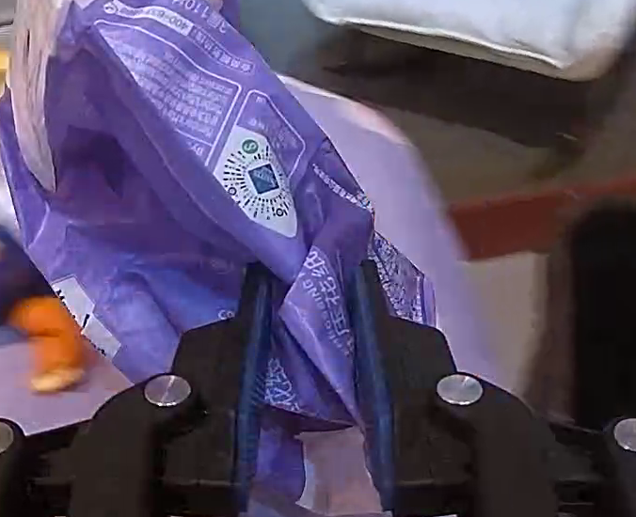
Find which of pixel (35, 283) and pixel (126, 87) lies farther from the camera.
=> Pixel (35, 283)
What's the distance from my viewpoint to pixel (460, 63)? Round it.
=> About 158 cm
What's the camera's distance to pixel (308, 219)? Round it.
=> About 11 cm
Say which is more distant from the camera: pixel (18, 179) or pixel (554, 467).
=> Pixel (18, 179)
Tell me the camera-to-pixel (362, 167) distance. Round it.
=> About 36 cm
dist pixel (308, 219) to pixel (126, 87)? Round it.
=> About 4 cm
